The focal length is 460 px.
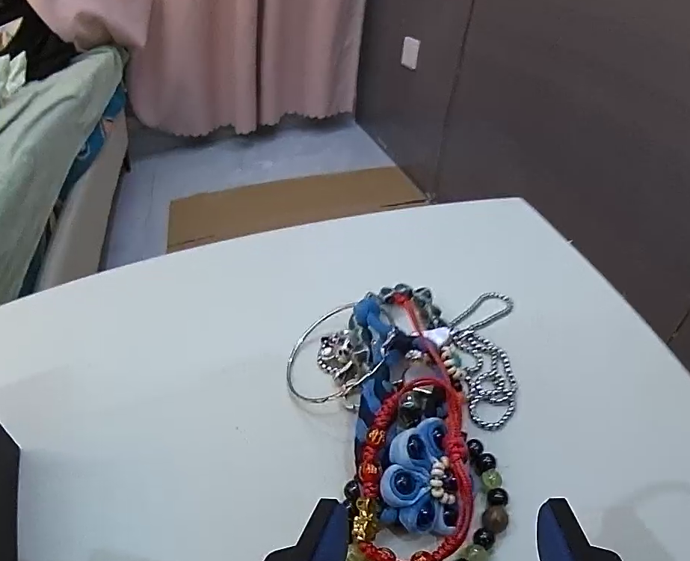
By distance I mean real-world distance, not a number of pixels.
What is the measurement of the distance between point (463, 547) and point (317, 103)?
1.59 meters

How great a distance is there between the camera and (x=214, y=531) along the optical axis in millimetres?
135

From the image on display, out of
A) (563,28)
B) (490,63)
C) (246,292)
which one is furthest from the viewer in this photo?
(490,63)

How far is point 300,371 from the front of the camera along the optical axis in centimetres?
18.9

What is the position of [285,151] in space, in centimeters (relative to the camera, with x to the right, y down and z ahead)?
(-20.7, -43.0, 148.1)

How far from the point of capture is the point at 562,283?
9.26 inches

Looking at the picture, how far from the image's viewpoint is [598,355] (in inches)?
7.62

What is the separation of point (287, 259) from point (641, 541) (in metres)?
0.21

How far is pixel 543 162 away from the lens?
2.467 ft

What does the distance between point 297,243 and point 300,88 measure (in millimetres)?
1397

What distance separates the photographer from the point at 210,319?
0.21 metres

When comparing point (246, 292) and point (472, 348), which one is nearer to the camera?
point (472, 348)

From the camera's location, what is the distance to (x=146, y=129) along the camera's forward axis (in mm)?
1470

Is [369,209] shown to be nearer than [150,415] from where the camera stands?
No

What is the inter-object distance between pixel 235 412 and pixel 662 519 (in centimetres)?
17.5

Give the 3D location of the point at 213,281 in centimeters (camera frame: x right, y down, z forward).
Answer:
(-6.9, -0.2, 23.7)

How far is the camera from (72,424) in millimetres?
169

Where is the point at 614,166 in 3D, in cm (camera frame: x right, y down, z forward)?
(38.5, -19.3, 59.4)

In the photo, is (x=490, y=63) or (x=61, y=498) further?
(x=490, y=63)

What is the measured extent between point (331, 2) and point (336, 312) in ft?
4.68

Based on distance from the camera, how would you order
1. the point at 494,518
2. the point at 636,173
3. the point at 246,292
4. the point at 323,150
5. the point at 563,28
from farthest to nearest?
the point at 323,150 > the point at 563,28 > the point at 636,173 > the point at 246,292 > the point at 494,518

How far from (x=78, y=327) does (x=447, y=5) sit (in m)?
1.08

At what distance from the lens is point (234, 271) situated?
0.798ft
